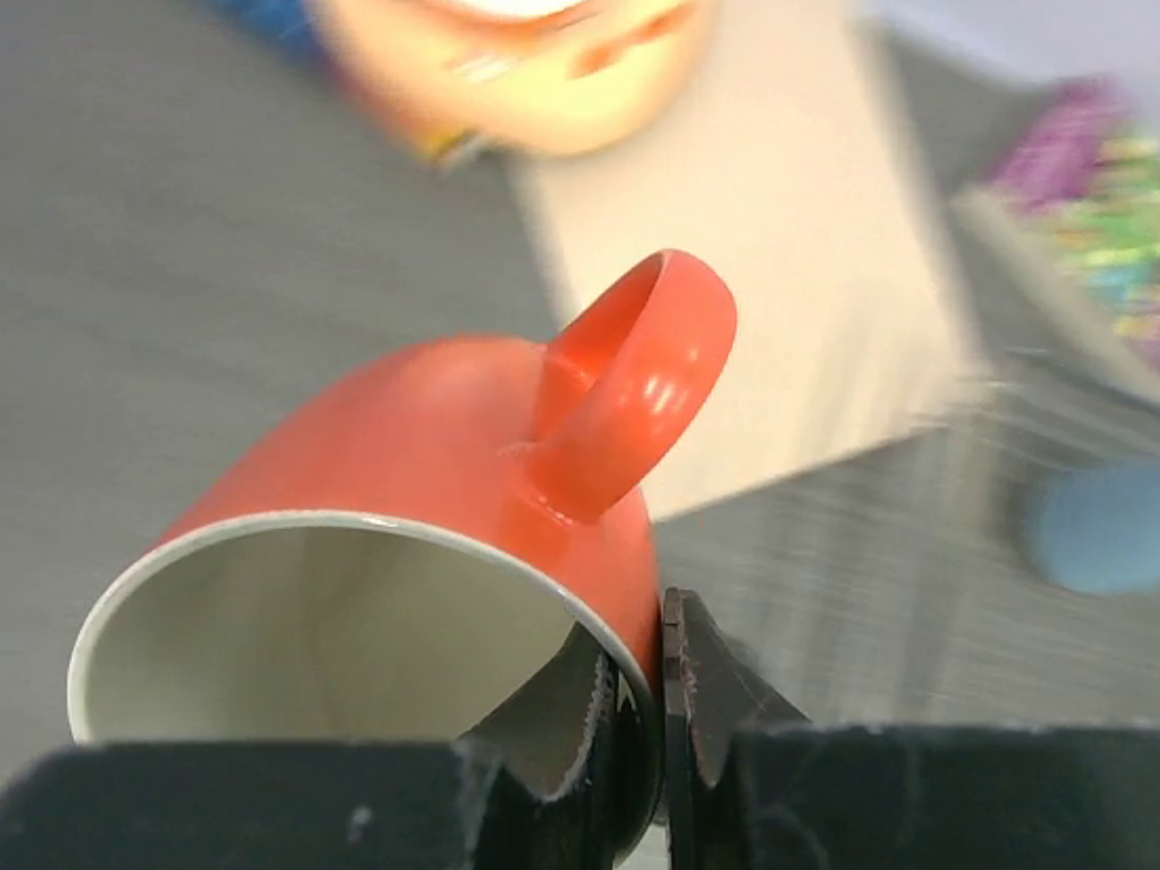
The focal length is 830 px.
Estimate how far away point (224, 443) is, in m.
0.410
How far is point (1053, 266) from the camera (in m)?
0.531
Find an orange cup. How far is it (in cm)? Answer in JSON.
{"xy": [392, 563], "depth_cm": 16.9}
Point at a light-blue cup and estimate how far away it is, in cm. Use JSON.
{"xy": [1144, 525], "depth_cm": 43.3}
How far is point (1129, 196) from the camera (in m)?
0.545
